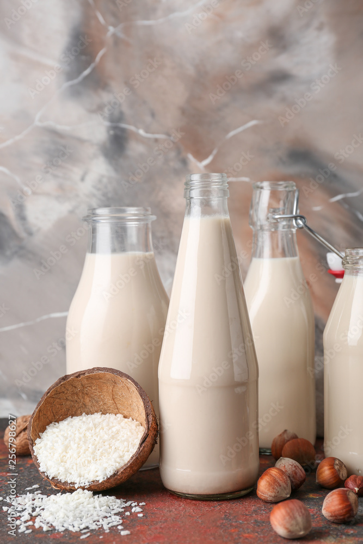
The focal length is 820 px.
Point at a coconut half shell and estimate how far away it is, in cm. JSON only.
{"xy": [95, 401], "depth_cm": 60.0}
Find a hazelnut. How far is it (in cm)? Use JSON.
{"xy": [290, 519], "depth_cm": 49.1}
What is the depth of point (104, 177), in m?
0.73
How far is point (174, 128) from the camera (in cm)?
71.8
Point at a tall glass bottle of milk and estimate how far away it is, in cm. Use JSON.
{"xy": [209, 358], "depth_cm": 53.7}
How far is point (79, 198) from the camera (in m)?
0.73
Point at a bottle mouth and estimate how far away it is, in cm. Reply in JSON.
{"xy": [120, 214], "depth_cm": 60.9}
